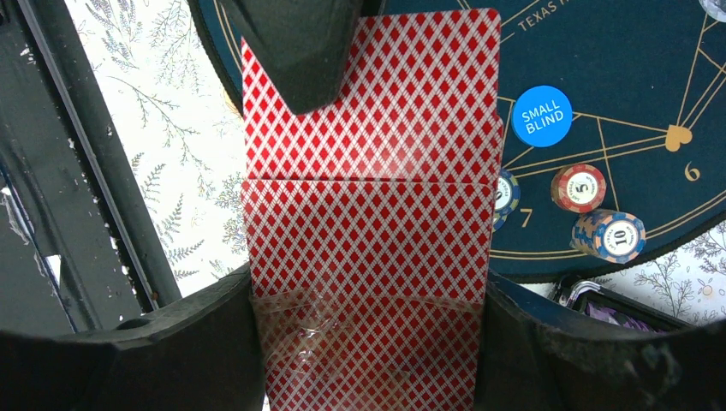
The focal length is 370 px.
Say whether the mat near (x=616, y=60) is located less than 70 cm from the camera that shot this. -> yes
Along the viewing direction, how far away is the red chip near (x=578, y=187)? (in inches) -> 12.0 in, roughly.
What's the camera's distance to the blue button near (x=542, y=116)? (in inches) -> About 12.1 in from the camera.
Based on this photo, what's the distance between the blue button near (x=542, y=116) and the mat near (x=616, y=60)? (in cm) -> Just about 8.0 cm.
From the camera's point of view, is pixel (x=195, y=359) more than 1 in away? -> yes
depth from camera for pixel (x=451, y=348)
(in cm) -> 10.0 cm.
